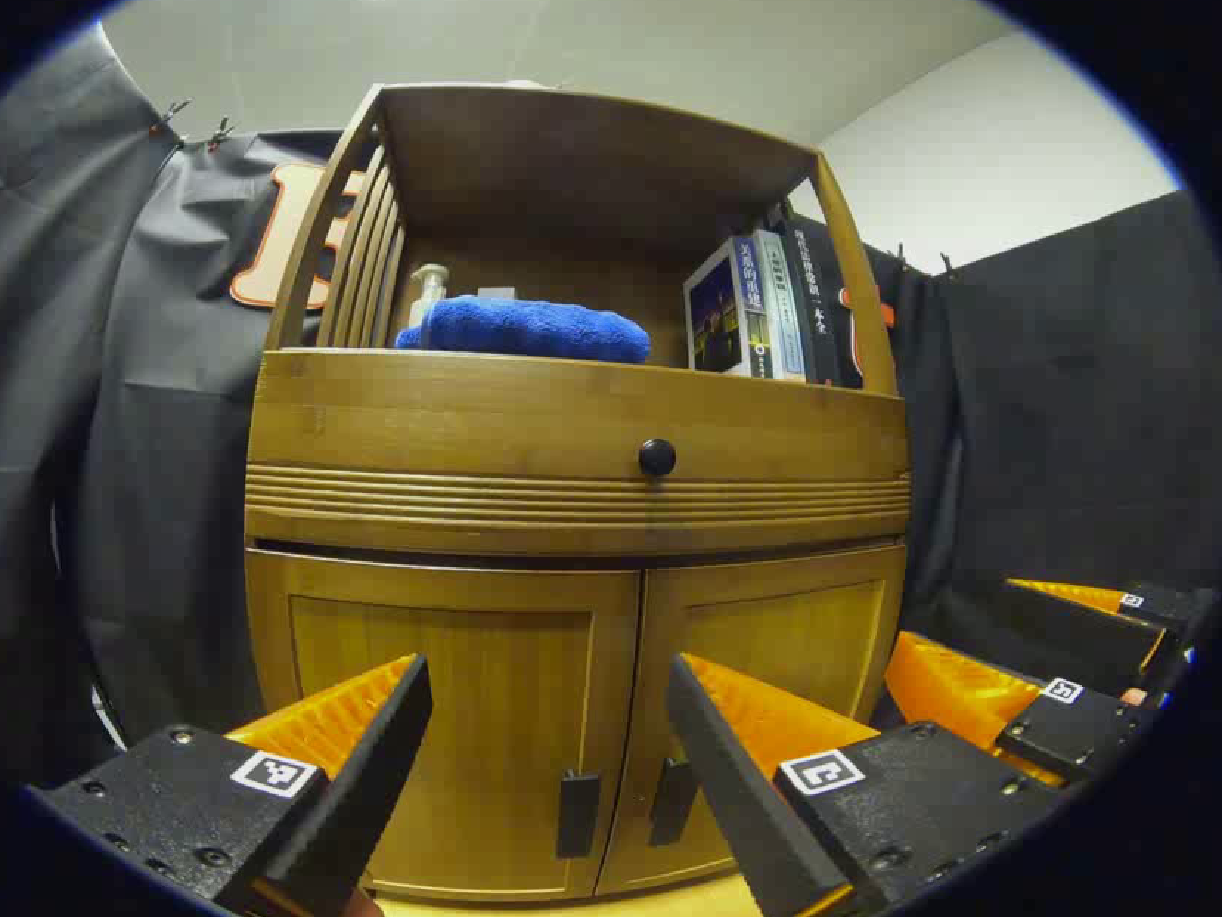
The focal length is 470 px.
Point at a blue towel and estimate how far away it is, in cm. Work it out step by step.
Location: (524, 328)
Endpoints: (422, 321), (646, 335)
Apparent size = √((646 − 422)² + (335 − 321)²) = 224 px
Actual size ≈ 16.7 cm
Depth = focal length × actual size / apparent size = 470 × 16.7 / 224 = 35.0 cm
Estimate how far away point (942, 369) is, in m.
0.81
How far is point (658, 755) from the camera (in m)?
0.28
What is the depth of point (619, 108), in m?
0.42
